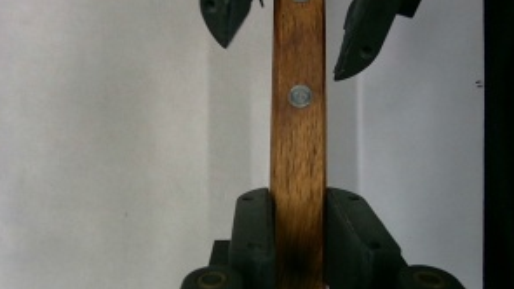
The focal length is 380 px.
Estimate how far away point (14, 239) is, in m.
0.160
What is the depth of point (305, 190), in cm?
8.6
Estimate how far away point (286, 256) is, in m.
0.087
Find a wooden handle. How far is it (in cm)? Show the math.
Position in the image: (298, 58)
Edges: (272, 154), (324, 154)
Span in pixels = 324 - 272 = 52 px
Physical span ~ 1.2 cm
Depth = focal length * physical span / span in pixels = 380 * 1.2 / 52 = 8.8 cm
